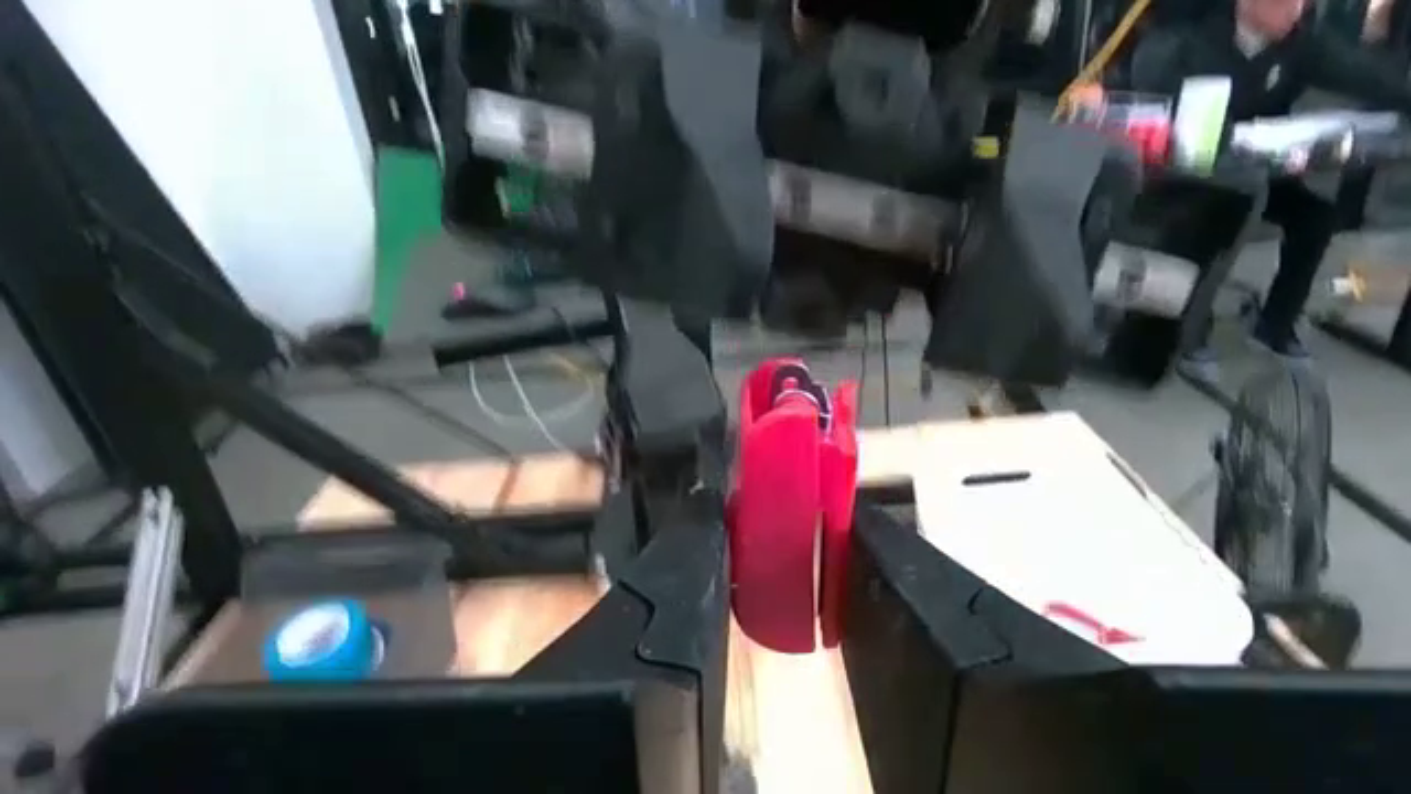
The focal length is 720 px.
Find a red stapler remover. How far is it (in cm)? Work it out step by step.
Position in the image: (796, 462)
Opposite edges: (731, 499), (851, 512)
Span in pixels = √((851 - 731)² + (512 - 499)²) = 121 px
True span ≈ 1.5 cm
Depth = focal length · true span / span in pixels = 720 · 1.5 / 121 = 8.9 cm
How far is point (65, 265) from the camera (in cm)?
44.1
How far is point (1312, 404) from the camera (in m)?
1.327
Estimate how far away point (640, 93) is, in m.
0.144
